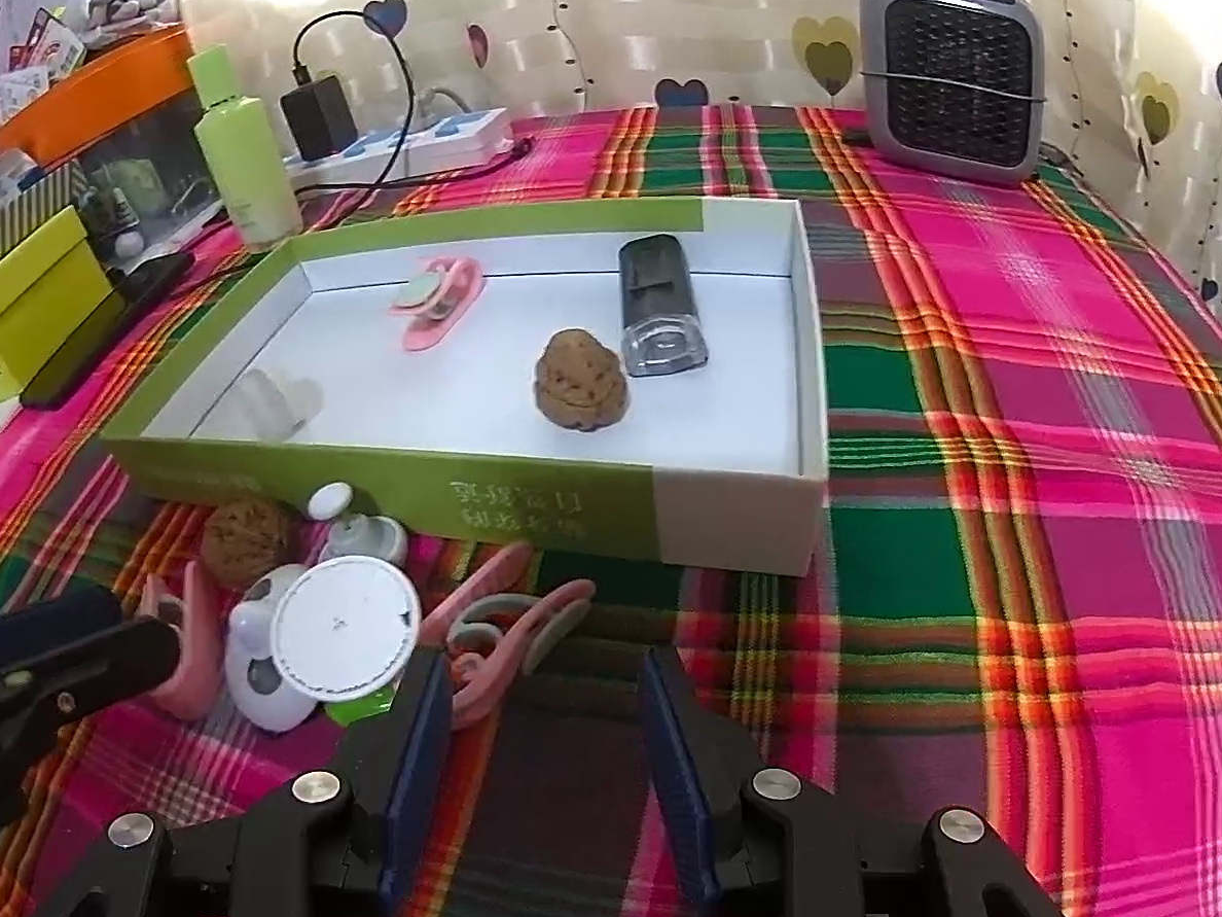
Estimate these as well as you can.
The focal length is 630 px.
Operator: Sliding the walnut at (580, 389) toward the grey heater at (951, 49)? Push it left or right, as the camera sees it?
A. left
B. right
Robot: B
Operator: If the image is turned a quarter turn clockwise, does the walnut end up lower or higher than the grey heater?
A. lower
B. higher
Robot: B
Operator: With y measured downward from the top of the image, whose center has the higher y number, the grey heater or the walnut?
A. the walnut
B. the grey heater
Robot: A
